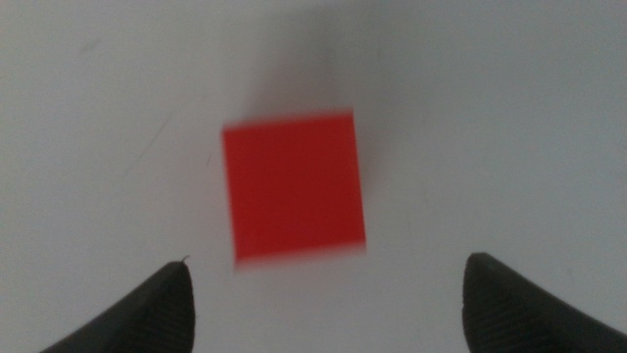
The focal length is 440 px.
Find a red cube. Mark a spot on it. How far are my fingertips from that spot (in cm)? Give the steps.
Where the fingertips would meet: pixel (332, 285), depth ≈ 11.9 cm
Red cube: pixel (292, 186), depth ≈ 16.1 cm
Ahead = object depth - fingertip depth = 16.1 - 11.9 = 4.2 cm
Right of the fingertips ≈ -1.3 cm
Down from the fingertips ≈ -2.6 cm
Total distance = √(ahead² + right² + down²) = √(4.2² + (-1.3)² + (-2.6)²) = 5.1 cm
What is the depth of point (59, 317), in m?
0.210
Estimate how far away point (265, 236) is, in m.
0.162
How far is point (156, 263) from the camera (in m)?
0.211
